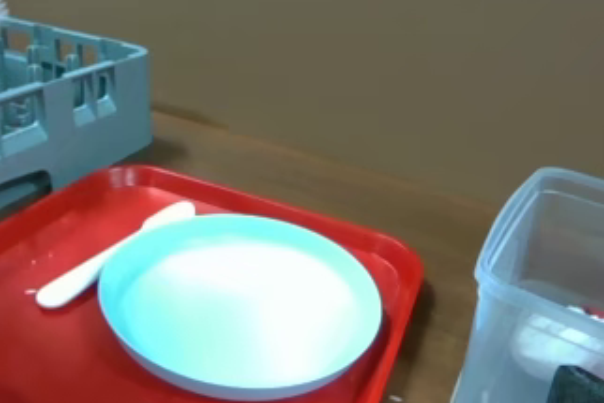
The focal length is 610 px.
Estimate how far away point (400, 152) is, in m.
0.629
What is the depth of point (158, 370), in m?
0.338
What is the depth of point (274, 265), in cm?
45.5
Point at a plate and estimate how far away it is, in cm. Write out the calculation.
Pixel: (241, 302)
Endpoints: (102, 307), (381, 307)
Apparent size = 381 - 102 = 279 px
True size: about 18.0 cm
Depth = focal length * true size / apparent size = 610 * 18.0 / 279 = 39.4 cm
